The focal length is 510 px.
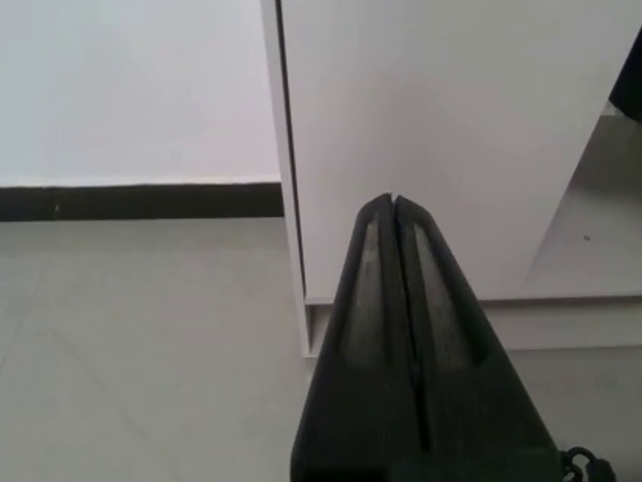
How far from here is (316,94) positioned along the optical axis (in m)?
0.396

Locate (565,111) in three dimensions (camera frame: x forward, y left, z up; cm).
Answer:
(41.2, -20.8, 11.0)

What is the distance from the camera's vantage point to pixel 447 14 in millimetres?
349

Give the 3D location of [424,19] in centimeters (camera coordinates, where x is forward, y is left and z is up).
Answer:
(35.2, -7.4, 15.9)

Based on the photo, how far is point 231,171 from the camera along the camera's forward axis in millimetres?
822

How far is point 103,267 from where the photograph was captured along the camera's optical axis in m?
0.826

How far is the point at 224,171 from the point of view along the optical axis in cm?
82.1

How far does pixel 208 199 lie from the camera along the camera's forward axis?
84.9 centimetres

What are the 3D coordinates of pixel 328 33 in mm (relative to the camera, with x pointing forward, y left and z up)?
(358, -5, 150)

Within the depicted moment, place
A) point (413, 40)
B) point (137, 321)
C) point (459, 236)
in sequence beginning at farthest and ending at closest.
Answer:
point (137, 321), point (459, 236), point (413, 40)

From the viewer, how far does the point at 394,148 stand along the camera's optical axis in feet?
1.436

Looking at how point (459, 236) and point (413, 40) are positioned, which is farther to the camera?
point (459, 236)

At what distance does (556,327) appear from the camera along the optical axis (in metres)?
0.748

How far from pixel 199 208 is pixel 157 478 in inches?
16.44

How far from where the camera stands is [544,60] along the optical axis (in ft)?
1.233

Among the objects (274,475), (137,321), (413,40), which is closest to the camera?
(413,40)

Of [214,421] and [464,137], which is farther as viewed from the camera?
[214,421]

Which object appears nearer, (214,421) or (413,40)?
(413,40)

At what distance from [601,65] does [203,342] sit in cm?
61.0

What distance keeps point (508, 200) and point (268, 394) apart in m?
0.419

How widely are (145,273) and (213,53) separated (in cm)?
36.1

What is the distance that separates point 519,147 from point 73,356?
2.167 feet

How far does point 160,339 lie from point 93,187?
0.916ft
